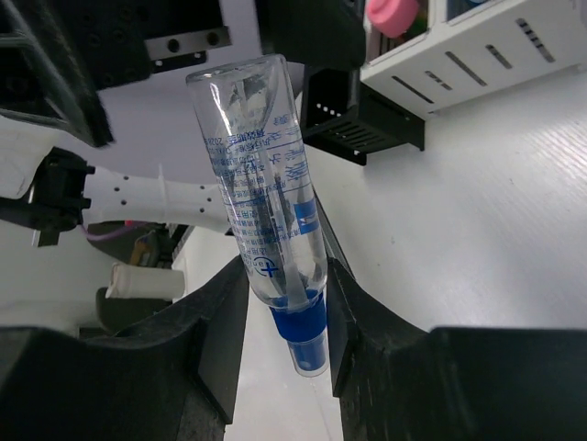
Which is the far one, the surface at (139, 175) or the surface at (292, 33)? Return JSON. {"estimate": "surface at (139, 175)"}
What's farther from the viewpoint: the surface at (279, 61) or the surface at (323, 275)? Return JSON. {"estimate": "surface at (323, 275)"}
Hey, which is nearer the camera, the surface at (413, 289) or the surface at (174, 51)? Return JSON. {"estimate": "surface at (174, 51)"}
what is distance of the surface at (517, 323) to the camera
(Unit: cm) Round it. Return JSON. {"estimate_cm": 35}
